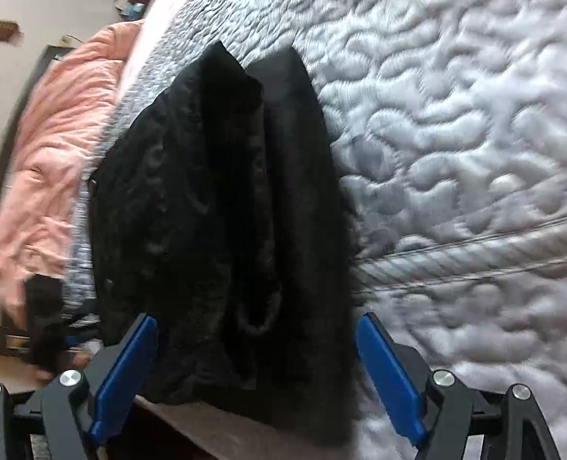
How far away does the spot at (x=190, y=166) sit from the point where this was shot?
A) 3.9 centimetres
B) 13.1 centimetres
C) 7.1 centimetres
B
How far away does the spot at (x=292, y=68) sit from the point where this was shot?
A) 14.8 centimetres
B) 24.6 centimetres
C) 8.9 centimetres
D) 5.3 centimetres
A
How far away does the spot at (x=59, y=343) sit from the point where this was shot?
A) 28.8 centimetres
B) 6.1 centimetres
C) 13.2 centimetres
D) 2.8 centimetres
A
How far away does the spot at (x=317, y=53) sit from the point where this was shot?
A) 18.2 centimetres
B) 35.3 centimetres
A
How far away does the spot at (x=368, y=256) sit from the point where this was shot?
A) 14.5 centimetres
B) 8.7 centimetres
C) 5.2 centimetres
A
How far away does the spot at (x=21, y=89) sit from the point where this was shot?
A) 123.1 centimetres
B) 26.4 centimetres
C) 57.1 centimetres
D) 265.6 centimetres
A
